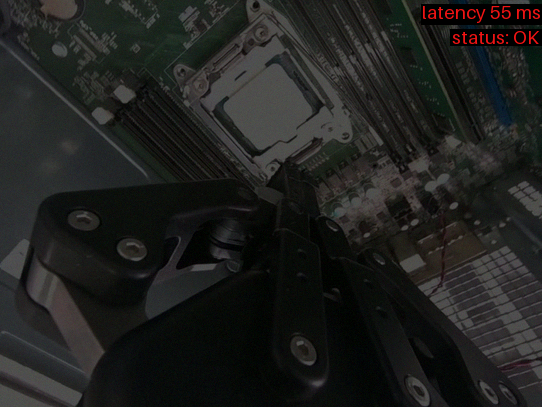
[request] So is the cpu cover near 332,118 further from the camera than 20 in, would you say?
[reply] no
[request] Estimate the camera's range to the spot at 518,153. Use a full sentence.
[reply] The distance between the camera and the spot at 518,153 comes out to 8.9 in.
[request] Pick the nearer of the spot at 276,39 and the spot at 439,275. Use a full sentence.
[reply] Of the spot at 276,39 and the spot at 439,275, the camera is closer to the spot at 276,39.
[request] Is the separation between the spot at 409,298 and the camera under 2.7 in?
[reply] no
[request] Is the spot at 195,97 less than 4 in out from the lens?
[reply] no
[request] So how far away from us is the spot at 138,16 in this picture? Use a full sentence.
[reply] The camera sees the spot at 138,16 at a depth of 7.2 in.
